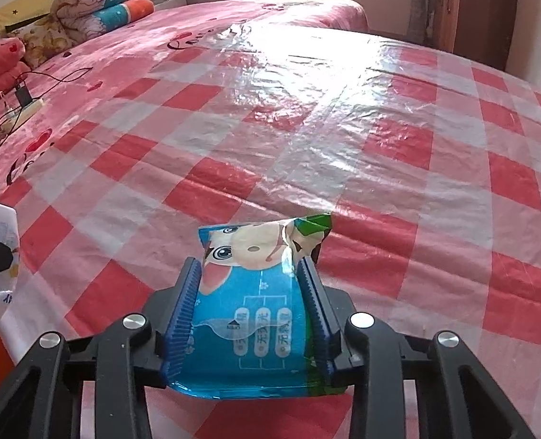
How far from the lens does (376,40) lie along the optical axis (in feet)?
1.25

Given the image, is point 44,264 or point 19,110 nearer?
point 44,264

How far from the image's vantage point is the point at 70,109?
2.013 ft

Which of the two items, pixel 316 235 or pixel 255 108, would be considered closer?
pixel 316 235

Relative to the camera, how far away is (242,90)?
301 millimetres

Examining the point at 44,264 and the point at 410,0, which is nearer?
the point at 44,264

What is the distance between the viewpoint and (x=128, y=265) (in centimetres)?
17.5

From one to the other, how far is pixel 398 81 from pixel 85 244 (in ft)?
1.17

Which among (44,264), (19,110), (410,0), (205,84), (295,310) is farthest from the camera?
(410,0)

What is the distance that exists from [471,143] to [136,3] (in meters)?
2.21

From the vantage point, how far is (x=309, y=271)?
108 mm

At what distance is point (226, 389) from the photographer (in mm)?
87

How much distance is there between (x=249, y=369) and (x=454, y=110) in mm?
302

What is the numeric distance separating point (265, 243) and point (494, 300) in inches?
5.57

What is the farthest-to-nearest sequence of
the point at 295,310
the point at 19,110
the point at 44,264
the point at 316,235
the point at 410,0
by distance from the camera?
the point at 410,0, the point at 19,110, the point at 44,264, the point at 316,235, the point at 295,310

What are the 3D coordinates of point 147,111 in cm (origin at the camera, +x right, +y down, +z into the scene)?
(-14.1, -12.2, 29.9)

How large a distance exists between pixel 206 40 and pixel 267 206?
40.3cm

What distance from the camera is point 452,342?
6.8cm

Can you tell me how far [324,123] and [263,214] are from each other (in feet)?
0.37

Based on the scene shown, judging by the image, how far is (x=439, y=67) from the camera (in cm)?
31.4

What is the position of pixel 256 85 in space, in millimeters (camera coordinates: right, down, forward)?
(-14, -151, 307)

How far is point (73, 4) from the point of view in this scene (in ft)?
3.75

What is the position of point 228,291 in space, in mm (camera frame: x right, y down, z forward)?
(-15, 27, 106)
